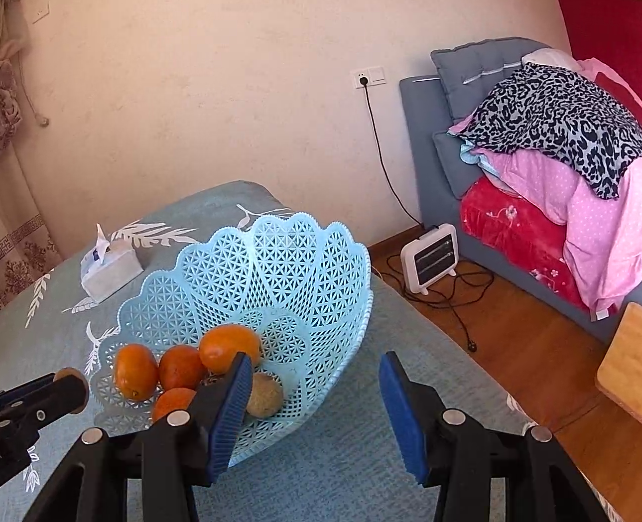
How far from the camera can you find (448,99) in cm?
123.0

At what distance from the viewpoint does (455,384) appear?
0.148 m

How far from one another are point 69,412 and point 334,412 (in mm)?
149

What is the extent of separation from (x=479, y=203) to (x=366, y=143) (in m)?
0.578

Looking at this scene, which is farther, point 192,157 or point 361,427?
point 192,157

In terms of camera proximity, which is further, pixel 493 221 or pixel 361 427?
pixel 493 221

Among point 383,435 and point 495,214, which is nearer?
point 383,435

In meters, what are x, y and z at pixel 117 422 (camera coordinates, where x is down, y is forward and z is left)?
(0.098, 0.140, 0.127)

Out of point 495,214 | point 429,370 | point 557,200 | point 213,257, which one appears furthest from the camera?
point 495,214

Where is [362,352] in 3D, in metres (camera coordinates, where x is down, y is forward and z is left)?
(0.058, 0.188, -0.027)

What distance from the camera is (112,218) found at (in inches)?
39.87

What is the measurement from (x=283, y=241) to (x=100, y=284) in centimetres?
29.5

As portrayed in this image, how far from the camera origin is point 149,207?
106.8cm

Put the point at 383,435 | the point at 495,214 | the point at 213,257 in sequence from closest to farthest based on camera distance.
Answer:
the point at 383,435, the point at 213,257, the point at 495,214

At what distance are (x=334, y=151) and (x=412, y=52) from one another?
0.709m

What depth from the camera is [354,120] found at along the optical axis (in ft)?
4.223

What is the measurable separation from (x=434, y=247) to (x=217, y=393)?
1.266 meters

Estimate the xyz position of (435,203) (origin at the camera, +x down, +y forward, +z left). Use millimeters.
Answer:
(-295, 1466, -581)

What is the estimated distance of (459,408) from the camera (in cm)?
13.4

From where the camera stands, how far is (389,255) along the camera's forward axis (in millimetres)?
1578

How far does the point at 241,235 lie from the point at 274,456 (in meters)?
0.187

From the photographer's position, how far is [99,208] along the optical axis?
0.975m

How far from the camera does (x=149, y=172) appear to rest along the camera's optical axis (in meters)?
1.021
